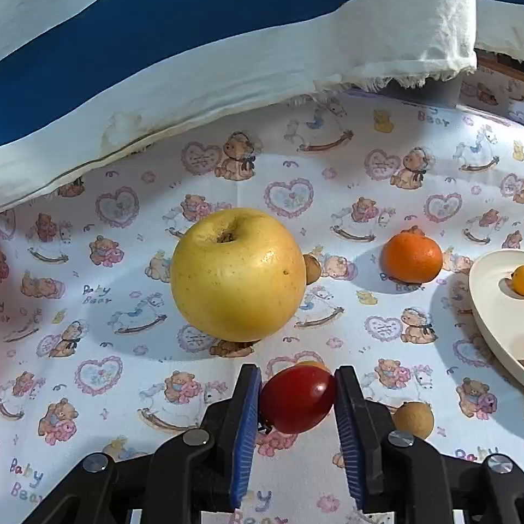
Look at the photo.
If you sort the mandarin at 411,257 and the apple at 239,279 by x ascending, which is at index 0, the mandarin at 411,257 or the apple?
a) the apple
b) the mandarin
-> a
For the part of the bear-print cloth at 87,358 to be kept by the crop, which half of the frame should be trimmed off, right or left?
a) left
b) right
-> b
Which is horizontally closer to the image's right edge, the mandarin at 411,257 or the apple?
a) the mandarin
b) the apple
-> a
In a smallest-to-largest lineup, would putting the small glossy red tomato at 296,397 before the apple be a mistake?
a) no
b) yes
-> a
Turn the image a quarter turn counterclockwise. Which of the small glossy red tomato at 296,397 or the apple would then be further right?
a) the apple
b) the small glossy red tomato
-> b
